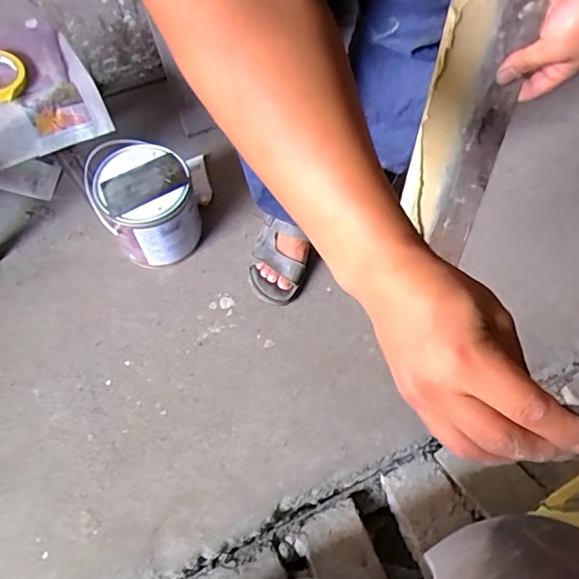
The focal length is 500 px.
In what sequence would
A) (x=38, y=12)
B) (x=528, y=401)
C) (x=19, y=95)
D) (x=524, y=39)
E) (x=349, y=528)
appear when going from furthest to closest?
(x=38, y=12), (x=349, y=528), (x=19, y=95), (x=524, y=39), (x=528, y=401)

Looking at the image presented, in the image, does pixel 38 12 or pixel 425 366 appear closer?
pixel 425 366

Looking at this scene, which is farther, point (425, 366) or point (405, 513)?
point (405, 513)

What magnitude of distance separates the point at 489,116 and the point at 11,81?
66.9cm

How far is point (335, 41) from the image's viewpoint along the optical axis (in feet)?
0.972

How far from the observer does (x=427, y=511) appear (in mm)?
834

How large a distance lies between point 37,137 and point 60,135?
0.034 m

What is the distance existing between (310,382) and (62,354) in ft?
1.401

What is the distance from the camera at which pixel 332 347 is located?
88.7 centimetres

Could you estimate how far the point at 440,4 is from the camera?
0.587 metres

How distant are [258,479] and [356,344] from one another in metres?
0.279

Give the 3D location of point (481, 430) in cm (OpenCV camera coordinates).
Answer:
(9.8, 7.2, 25.8)

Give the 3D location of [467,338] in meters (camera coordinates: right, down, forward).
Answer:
(0.091, 0.025, 0.257)

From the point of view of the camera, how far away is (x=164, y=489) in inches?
31.03

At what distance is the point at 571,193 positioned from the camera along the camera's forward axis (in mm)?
1055

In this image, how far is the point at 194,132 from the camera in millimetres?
1057

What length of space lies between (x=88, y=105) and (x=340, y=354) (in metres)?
0.572

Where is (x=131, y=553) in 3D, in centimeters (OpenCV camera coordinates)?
(-23.6, 39.4, 75.3)

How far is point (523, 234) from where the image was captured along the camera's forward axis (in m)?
1.020

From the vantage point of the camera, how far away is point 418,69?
69.4 cm

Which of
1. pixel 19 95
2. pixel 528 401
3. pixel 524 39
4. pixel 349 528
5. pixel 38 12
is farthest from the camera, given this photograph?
pixel 38 12

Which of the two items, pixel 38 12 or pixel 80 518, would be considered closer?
pixel 80 518

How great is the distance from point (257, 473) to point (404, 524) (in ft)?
0.851
